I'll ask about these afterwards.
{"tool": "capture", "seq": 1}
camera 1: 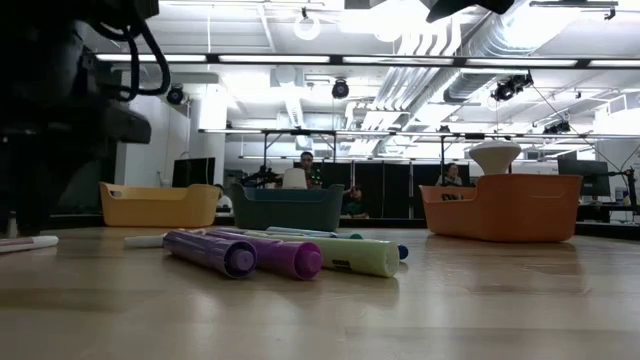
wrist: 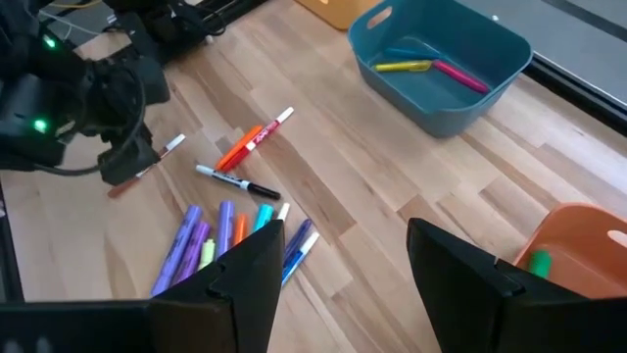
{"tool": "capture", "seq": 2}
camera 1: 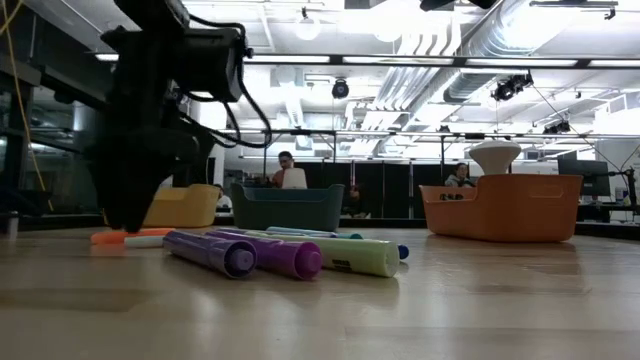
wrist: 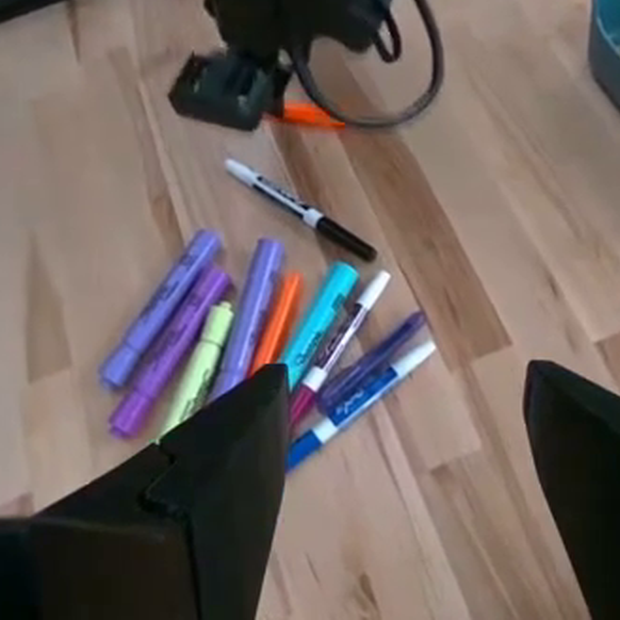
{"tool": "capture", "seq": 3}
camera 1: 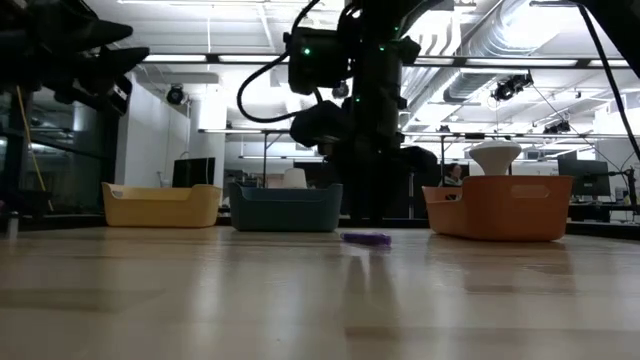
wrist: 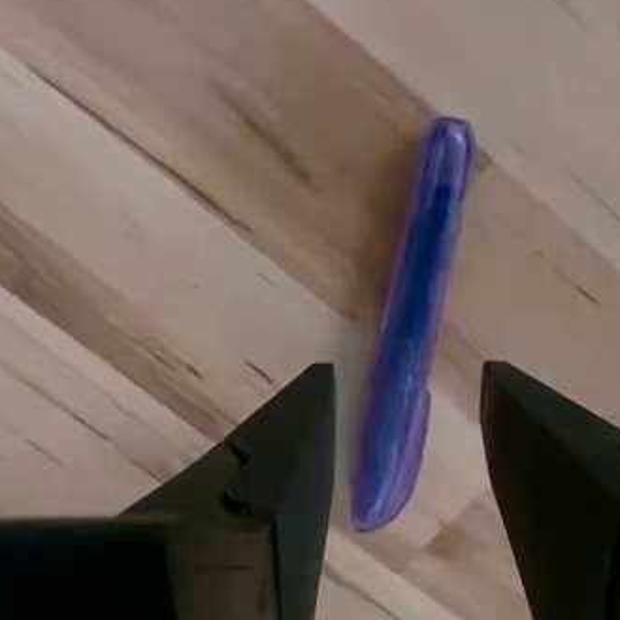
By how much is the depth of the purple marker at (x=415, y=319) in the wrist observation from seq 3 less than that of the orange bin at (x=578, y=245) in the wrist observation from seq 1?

19.9 centimeters

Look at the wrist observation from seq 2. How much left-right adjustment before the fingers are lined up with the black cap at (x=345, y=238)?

left by 1.8 centimeters

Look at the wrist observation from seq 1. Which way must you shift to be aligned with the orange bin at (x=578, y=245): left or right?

right

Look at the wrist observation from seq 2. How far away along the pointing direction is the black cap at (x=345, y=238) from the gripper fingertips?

around 30.2 centimeters

